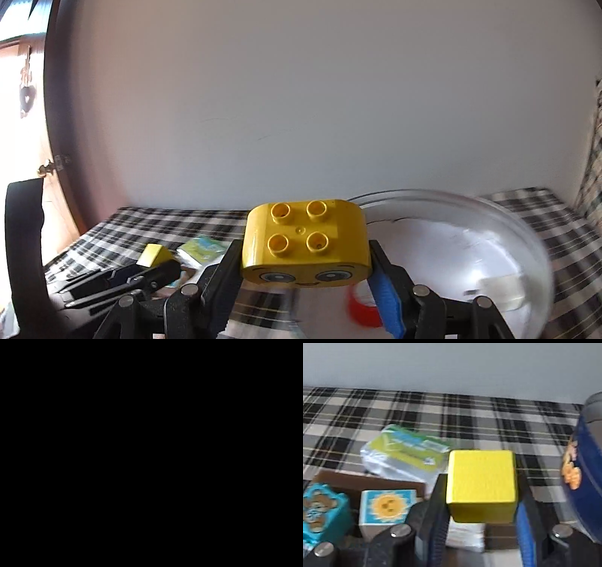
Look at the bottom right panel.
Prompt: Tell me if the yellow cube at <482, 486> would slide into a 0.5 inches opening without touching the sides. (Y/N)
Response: N

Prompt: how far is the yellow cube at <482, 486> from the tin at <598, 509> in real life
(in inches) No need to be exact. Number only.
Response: 5

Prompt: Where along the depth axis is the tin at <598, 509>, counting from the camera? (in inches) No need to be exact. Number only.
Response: 7

